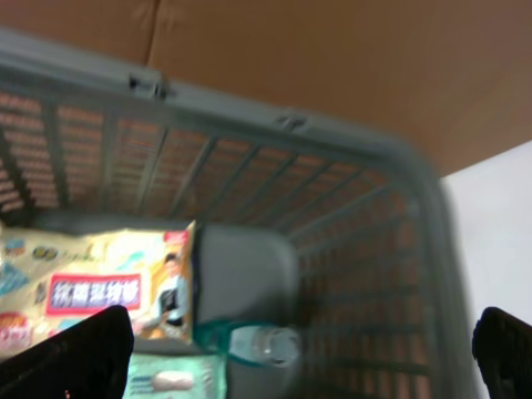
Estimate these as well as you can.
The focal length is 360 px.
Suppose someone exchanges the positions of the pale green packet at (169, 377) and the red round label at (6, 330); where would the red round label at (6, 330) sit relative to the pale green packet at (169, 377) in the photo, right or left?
right
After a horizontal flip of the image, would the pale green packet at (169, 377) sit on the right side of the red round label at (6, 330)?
no
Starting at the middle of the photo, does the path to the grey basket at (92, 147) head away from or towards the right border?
away from
